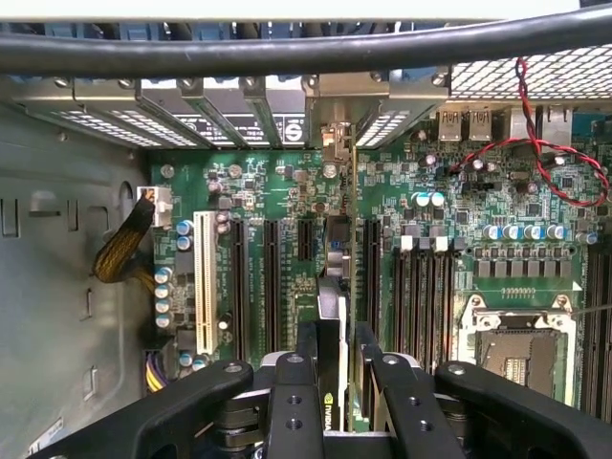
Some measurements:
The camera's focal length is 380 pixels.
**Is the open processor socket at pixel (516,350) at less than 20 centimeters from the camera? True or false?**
false

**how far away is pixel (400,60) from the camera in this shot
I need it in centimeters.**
8.2 centimeters

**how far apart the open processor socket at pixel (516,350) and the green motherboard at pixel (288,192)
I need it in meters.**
0.177 meters

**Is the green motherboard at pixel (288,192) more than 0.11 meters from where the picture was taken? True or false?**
true

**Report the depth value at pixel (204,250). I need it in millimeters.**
225 millimeters

